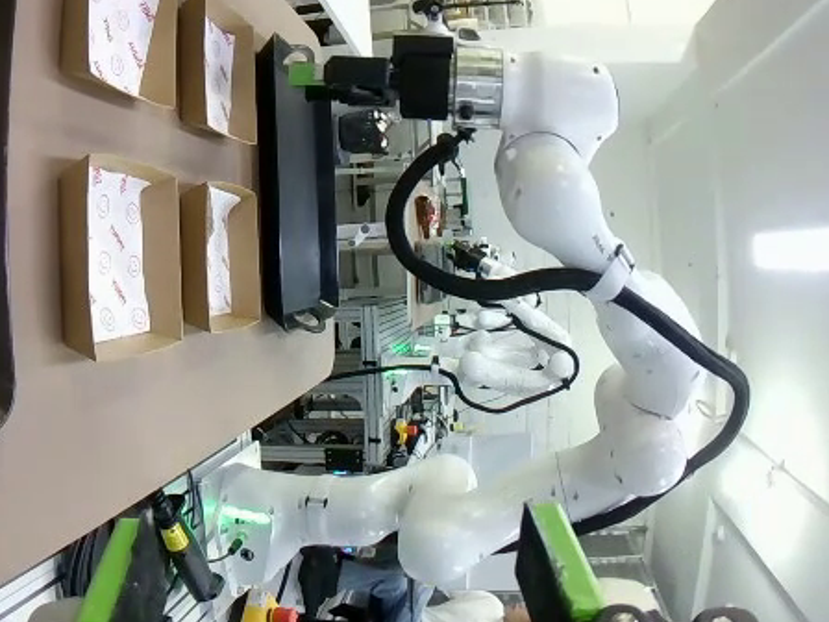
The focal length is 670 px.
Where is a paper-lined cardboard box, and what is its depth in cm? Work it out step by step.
Location: (121, 239)
Edges: (117, 157), (123, 357)
Span in the image = sqrt((123 - 117)^2 + (357 - 157)^2) = 200 px
True span ≈ 15.8 cm
Depth = focal length * true span / span in the image = 670 * 15.8 / 200 = 52.9 cm
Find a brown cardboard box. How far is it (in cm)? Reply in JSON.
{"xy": [195, 199], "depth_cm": 62.0}
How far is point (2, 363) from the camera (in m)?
0.348
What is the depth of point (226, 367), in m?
0.717
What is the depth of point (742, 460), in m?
3.186
